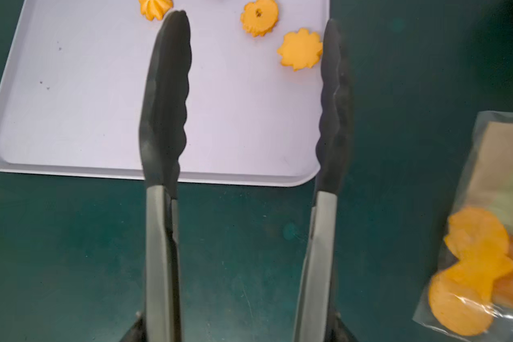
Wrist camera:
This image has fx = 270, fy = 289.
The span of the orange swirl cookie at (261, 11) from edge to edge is 4.1 cm.
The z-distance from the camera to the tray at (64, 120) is 32.1 cm.
